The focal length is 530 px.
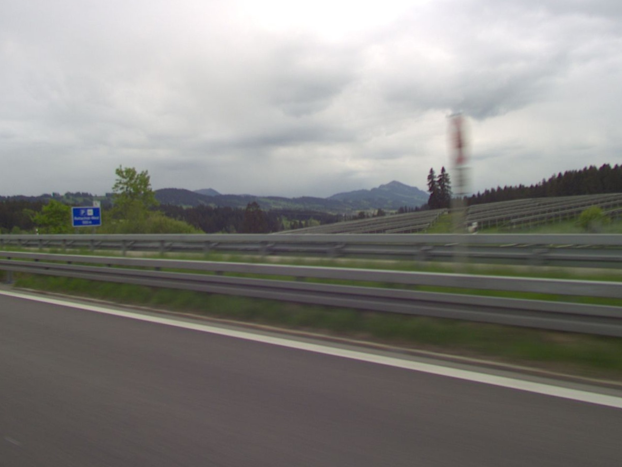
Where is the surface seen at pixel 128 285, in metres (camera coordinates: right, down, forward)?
(-3.90, 1.09, 11.03)

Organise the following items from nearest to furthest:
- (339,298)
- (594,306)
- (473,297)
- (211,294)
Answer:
(594,306) < (473,297) < (339,298) < (211,294)

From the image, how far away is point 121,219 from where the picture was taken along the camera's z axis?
6638 centimetres

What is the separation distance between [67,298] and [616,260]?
10.9 meters

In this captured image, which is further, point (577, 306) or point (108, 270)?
point (108, 270)

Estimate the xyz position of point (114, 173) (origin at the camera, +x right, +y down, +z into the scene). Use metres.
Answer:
(-25.41, -7.57, 66.29)

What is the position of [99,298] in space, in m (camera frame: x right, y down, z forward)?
(-4.62, 1.38, 11.24)

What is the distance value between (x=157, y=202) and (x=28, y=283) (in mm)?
54952

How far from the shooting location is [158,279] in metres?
10.5

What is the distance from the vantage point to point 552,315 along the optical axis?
601 centimetres

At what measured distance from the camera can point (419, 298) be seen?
697 centimetres

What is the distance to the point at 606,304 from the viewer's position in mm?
5604

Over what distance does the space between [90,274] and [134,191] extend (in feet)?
181

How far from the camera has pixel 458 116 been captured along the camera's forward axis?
7859mm

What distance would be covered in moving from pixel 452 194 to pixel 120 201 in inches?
2423

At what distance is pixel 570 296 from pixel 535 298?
605mm

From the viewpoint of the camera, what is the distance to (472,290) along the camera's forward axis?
718 cm

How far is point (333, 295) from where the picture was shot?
25.6ft

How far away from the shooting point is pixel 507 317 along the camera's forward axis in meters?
6.27

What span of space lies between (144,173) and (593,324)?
217ft

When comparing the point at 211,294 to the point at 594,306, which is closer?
the point at 594,306

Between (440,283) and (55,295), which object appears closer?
(440,283)

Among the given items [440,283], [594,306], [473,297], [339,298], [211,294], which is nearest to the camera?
[594,306]
